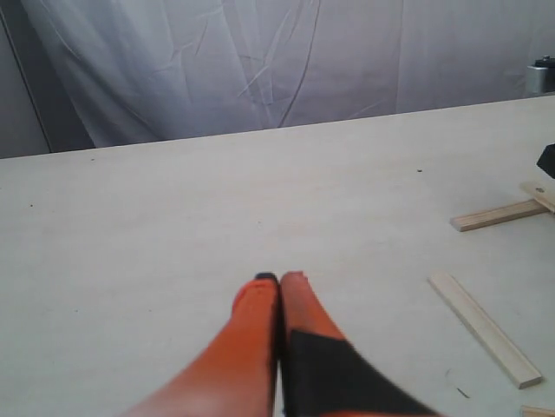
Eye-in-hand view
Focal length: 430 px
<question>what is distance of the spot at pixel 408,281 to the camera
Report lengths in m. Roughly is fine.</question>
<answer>Estimated at 0.38 m.</answer>
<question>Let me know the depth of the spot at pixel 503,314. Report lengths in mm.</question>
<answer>About 340 mm from the camera.</answer>
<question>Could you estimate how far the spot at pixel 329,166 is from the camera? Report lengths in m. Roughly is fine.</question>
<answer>Estimated at 0.57 m.</answer>
